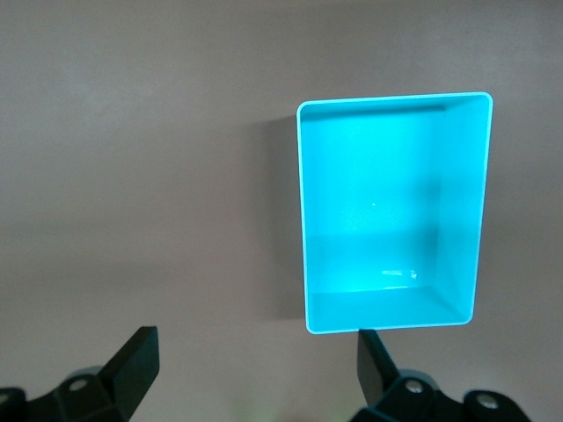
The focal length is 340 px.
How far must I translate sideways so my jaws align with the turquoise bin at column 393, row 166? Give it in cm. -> right 16.8 cm
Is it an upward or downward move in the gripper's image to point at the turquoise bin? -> up
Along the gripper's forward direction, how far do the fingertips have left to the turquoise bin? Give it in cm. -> 32.5 cm
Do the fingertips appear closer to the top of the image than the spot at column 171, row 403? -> yes
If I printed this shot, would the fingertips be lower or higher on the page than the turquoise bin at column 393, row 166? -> lower
